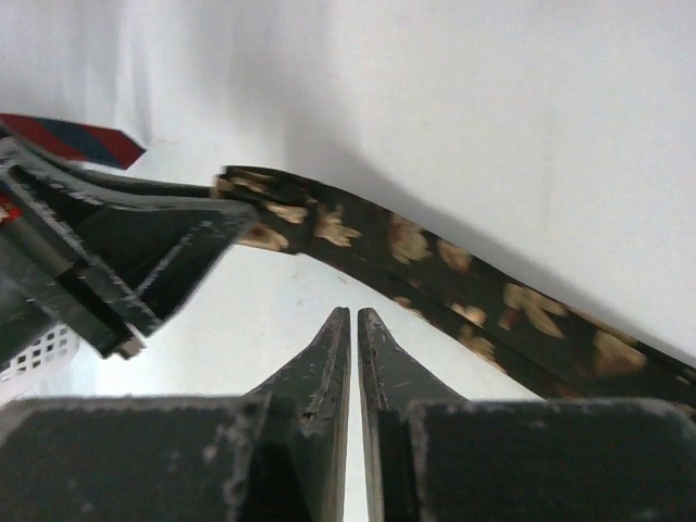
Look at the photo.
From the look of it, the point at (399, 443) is 0.03 meters from the camera.
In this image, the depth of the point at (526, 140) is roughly 0.24 meters.
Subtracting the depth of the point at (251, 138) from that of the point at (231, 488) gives -0.29 meters.
